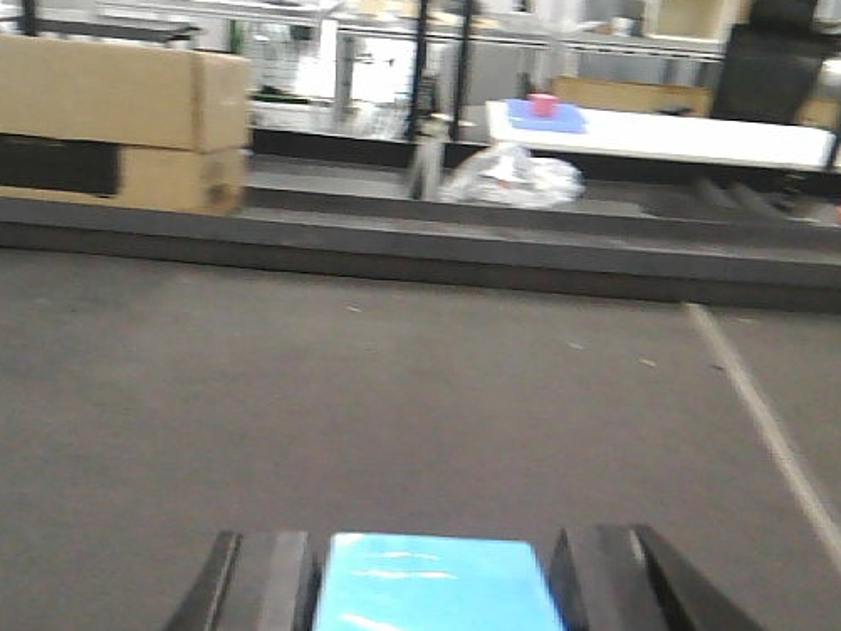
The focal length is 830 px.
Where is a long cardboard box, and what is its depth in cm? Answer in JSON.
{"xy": [61, 98], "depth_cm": 127.8}
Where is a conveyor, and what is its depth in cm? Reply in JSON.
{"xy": [230, 393], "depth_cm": 85.8}
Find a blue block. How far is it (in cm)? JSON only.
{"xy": [432, 628], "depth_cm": 9.2}
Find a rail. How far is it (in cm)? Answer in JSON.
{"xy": [482, 250], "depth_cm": 121.9}
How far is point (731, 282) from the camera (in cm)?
124.3
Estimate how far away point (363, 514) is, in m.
0.762
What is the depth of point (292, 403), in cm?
85.5
